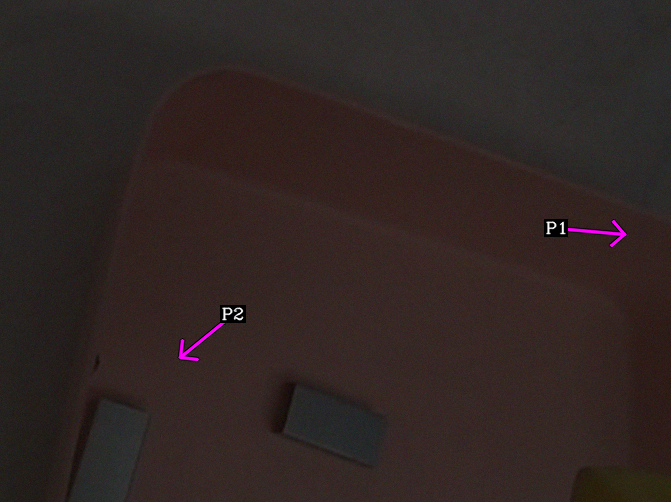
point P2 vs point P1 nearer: point P2
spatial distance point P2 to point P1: 12.2 cm
